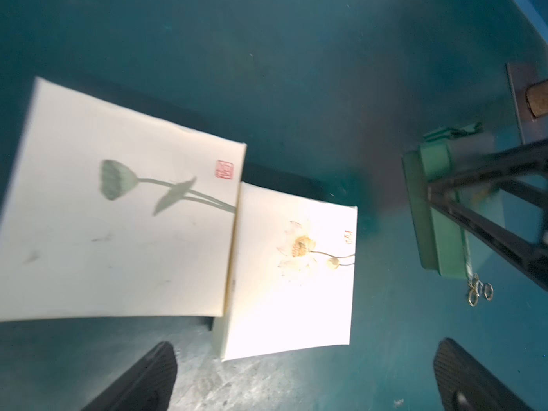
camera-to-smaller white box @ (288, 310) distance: 15.1 centimetres
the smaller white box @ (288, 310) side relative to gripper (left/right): Left
